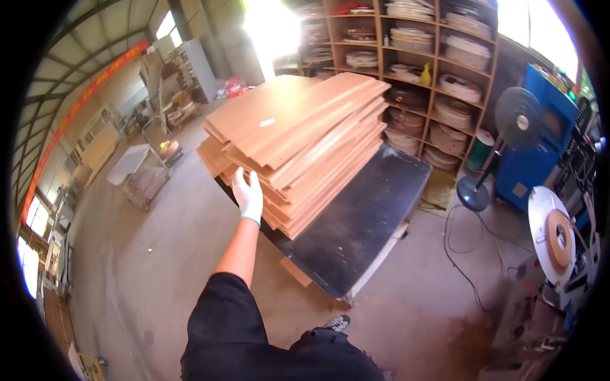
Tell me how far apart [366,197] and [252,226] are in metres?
0.66

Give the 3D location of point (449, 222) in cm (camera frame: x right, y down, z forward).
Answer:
(131.8, 33.4, 149.1)

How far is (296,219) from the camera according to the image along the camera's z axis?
0.84 metres

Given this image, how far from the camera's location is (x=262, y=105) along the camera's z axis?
94.1 centimetres

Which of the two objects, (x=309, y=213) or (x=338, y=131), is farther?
(x=309, y=213)

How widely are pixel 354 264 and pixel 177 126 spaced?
4145mm

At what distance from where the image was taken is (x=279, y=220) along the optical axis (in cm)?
81.7

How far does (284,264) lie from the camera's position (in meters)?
1.31

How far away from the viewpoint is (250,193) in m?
0.52

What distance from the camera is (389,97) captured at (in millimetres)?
1464

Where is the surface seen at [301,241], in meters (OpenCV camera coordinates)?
(-0.040, 0.244, 0.867)

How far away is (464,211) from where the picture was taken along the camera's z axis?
1.47 metres

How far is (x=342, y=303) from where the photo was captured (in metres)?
1.24

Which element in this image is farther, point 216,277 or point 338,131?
point 338,131

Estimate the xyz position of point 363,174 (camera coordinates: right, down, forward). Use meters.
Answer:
(0.289, -0.071, 1.050)

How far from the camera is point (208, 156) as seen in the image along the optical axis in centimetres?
103.0

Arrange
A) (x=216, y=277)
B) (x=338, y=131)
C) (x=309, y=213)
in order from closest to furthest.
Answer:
(x=216, y=277) → (x=338, y=131) → (x=309, y=213)

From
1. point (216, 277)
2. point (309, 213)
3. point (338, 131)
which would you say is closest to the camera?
point (216, 277)

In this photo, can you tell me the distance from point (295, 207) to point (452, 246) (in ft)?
5.01

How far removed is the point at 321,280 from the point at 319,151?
20.75 inches

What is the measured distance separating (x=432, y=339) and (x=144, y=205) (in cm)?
346.3

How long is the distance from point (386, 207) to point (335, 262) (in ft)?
1.20
